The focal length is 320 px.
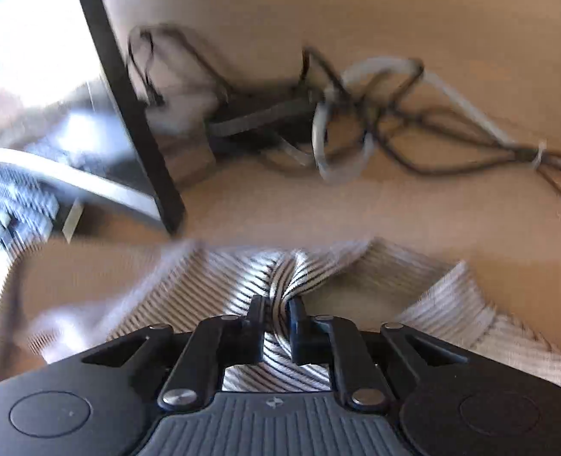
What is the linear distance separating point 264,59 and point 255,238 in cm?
15.5

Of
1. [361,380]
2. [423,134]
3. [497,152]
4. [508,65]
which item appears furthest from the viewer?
[423,134]

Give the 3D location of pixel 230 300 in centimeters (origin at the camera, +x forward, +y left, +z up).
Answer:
(14.7, 2.4, -3.4)

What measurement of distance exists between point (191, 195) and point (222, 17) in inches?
6.23

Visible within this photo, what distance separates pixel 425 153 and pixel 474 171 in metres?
0.041

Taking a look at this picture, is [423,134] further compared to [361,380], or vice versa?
[423,134]

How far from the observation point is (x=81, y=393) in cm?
4.9

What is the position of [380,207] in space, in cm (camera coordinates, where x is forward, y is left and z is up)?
(20.8, -6.7, 1.4)

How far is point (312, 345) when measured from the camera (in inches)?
3.67

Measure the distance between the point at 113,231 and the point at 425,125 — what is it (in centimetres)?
27.5

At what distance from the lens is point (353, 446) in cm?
4.4

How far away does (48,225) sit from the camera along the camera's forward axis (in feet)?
0.741

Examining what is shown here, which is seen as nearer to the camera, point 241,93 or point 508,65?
point 508,65

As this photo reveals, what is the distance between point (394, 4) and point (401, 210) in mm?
144

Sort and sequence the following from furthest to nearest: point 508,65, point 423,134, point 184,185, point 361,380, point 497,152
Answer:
point 184,185, point 423,134, point 497,152, point 508,65, point 361,380

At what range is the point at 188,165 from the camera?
28.7 centimetres

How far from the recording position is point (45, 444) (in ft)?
0.111

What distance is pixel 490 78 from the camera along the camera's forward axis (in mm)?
175

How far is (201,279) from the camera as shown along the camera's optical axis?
0.155 metres

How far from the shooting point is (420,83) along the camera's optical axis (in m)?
0.195

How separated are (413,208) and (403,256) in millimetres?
66

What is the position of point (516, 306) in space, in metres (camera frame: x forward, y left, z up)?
(0.142, -0.134, -0.045)

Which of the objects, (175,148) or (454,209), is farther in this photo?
(175,148)
